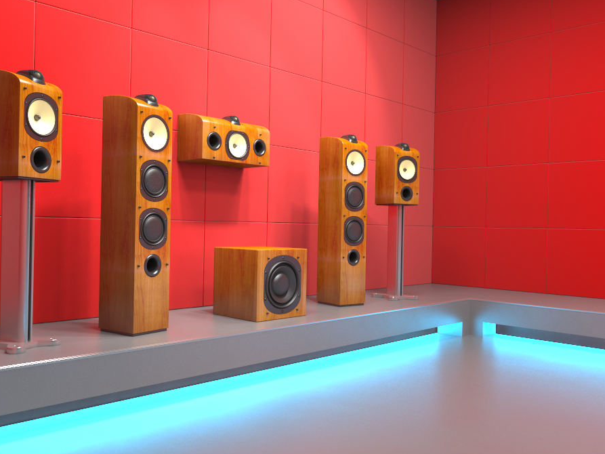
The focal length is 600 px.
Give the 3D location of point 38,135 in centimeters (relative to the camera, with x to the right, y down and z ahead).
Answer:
(-99, -34, 224)

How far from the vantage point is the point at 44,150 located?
226cm

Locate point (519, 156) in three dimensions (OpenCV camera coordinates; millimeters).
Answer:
(1716, -561, 4780)

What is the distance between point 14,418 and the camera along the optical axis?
216 centimetres

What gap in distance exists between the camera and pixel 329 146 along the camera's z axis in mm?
3705

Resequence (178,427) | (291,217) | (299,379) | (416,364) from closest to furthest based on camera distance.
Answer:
(178,427)
(299,379)
(416,364)
(291,217)

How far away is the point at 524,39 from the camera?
4.76m

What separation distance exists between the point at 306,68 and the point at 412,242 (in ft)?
5.91

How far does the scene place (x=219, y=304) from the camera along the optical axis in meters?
3.18

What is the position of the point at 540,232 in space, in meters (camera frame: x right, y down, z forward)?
(1.84, 0.04, 4.65)

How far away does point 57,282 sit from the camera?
9.39 ft

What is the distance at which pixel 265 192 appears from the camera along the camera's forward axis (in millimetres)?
3843

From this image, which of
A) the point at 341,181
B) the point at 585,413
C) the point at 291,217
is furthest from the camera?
the point at 291,217

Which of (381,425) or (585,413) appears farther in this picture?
(585,413)

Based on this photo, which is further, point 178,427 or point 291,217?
point 291,217

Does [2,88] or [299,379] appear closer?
[2,88]

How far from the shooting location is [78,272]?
9.65 ft

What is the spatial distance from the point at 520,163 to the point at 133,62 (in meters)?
3.10

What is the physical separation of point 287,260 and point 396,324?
2.81 feet

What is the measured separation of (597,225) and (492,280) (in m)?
0.91

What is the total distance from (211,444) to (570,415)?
143 cm

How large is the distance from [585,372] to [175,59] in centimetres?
276

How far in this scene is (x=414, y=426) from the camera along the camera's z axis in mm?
2226
